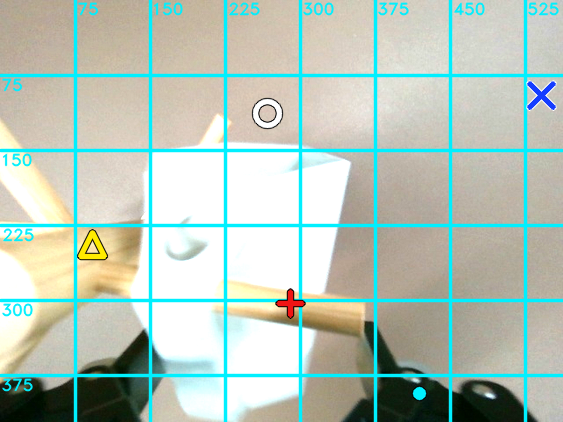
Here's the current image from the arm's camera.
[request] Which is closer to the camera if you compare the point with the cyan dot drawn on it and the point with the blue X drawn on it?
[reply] The point with the cyan dot drawn on it.
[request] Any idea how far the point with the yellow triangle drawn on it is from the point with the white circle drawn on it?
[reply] Around 29.1 centimetres.
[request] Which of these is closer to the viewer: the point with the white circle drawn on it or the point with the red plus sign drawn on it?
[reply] The point with the red plus sign drawn on it.
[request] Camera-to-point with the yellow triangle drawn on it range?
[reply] Around 10.4 centimetres.
